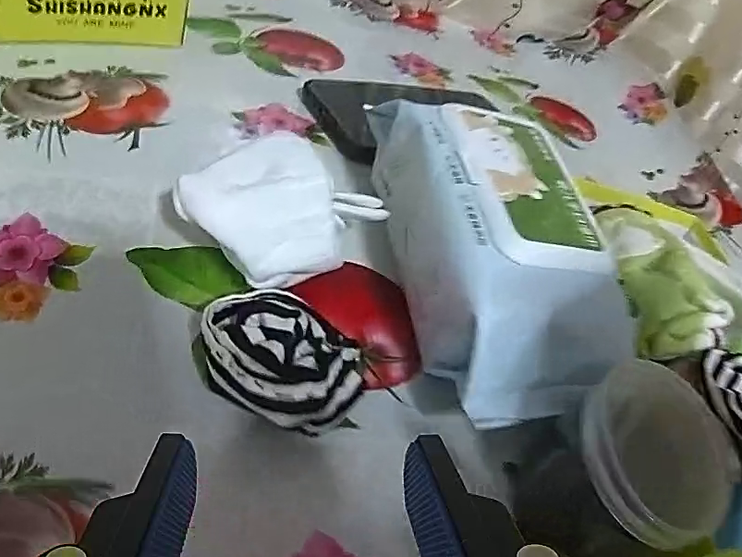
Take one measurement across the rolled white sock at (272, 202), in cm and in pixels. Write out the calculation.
True span ≈ 6.4 cm
Opposite edges: (223, 154), (339, 267)
Span in the image = √((339 − 223)² + (267 − 154)²) = 162 px
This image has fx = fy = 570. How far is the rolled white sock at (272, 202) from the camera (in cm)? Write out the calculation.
Depth = focal length × true span ÷ span in the image = 570 × 6.4 ÷ 162 = 22.5 cm
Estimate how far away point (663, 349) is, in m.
0.228
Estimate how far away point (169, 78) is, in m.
0.327
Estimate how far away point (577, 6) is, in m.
0.483
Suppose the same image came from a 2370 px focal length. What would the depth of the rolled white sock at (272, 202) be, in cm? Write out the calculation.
Depth = focal length × true span ÷ span in the image = 2370 × 6.4 ÷ 162 = 93.6 cm
